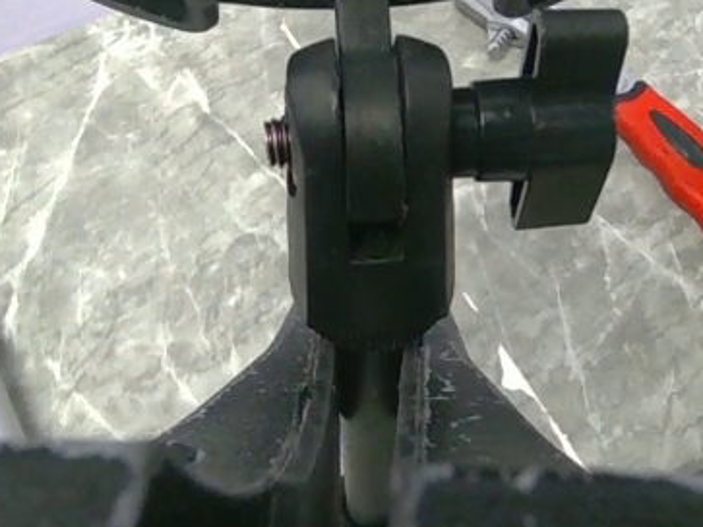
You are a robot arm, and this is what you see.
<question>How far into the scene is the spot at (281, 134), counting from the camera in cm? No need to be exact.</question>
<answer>9 cm</answer>
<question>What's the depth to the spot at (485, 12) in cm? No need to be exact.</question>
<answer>45 cm</answer>
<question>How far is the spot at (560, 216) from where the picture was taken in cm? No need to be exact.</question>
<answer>9 cm</answer>
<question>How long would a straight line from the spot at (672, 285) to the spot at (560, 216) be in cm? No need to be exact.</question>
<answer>31 cm</answer>
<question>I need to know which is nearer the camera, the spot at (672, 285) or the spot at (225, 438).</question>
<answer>The spot at (225, 438)</answer>
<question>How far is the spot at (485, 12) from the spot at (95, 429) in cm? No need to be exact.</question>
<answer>28 cm</answer>
